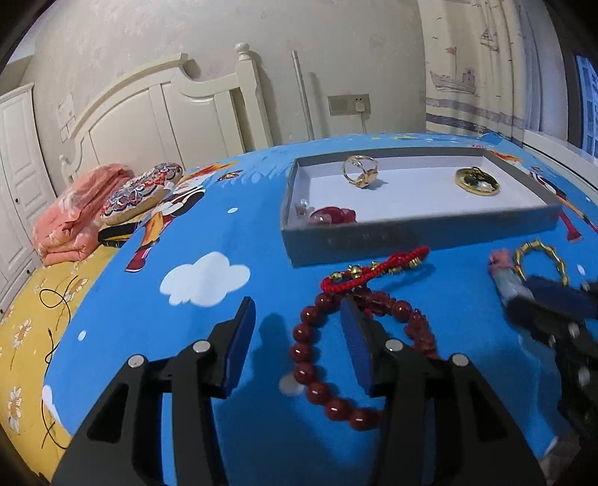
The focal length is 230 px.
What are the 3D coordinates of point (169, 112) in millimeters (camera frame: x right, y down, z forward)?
(-591, -615, 810)

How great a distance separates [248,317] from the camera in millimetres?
100

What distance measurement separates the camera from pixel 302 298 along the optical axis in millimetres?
145

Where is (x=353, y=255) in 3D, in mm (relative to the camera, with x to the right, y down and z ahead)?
(38, 6, 158)

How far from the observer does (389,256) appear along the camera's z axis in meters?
0.157

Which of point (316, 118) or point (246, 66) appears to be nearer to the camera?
point (246, 66)

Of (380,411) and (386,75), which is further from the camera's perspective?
(386,75)

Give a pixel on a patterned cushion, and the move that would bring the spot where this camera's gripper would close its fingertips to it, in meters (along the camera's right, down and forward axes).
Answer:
(142, 191), offset (-0.510, -0.215, 0.486)

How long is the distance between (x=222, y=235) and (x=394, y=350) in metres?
0.198

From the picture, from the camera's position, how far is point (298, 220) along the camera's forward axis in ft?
0.614

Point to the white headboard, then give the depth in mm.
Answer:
(161, 112), 806 mm

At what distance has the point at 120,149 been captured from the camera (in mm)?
901

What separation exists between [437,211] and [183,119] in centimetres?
106.7

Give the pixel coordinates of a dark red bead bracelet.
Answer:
(304, 355)

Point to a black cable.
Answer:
(56, 299)

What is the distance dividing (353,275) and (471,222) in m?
0.099

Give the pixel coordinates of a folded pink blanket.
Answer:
(75,221)

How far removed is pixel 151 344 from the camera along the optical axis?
0.129 meters

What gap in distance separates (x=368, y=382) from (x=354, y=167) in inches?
10.35

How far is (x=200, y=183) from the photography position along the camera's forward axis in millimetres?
375

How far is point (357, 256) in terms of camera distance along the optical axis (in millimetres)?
158

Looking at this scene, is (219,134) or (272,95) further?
(219,134)

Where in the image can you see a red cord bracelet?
[374, 267]
